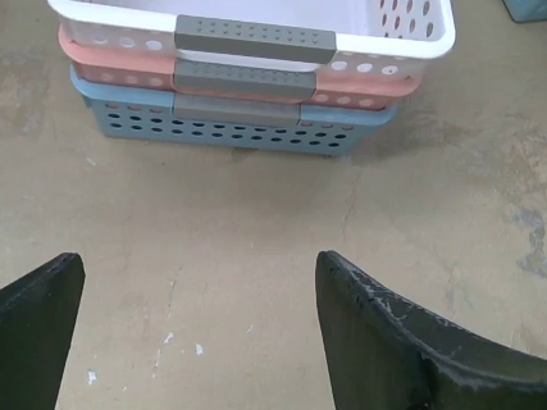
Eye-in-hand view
Suppose the planner mirrors the frame horizontally. Which side, right or left, holds the blue basket at (130, 112)?

right

The pink basket at (121, 67) would end up on which side, right or left, if the picture were turned through 360°?

left

